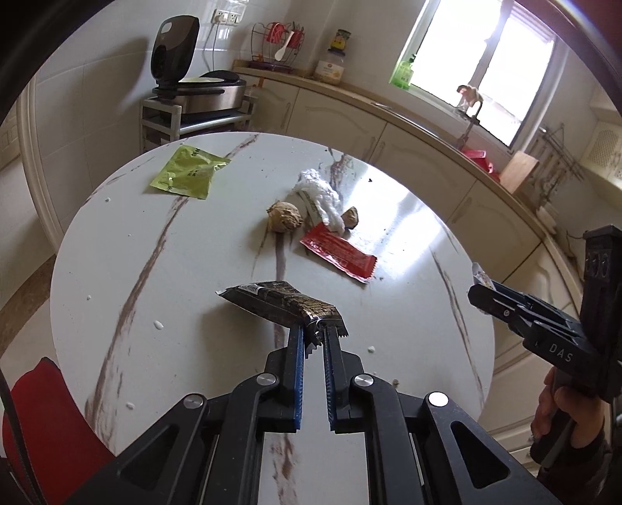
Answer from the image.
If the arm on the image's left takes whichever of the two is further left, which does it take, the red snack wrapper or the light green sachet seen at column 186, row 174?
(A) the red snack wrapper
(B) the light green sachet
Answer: B
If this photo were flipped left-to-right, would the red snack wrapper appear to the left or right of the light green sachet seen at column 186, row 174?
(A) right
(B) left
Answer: B
